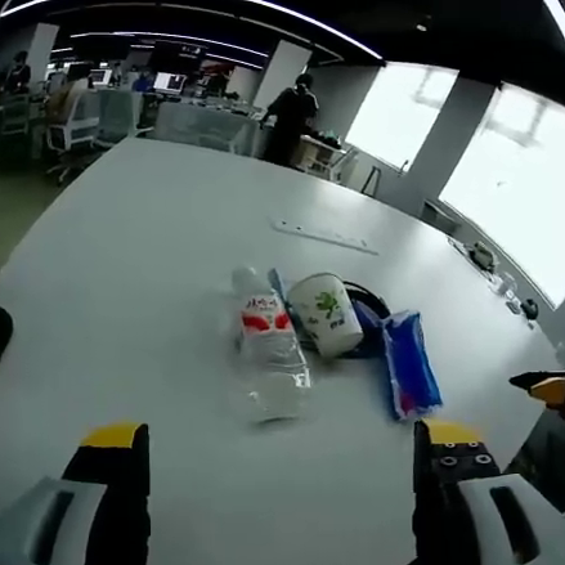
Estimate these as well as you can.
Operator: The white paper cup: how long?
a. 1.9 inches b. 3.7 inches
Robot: b
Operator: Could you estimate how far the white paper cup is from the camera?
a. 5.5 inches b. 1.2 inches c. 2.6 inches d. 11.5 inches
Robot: d
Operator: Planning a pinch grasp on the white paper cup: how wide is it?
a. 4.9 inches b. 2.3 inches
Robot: b
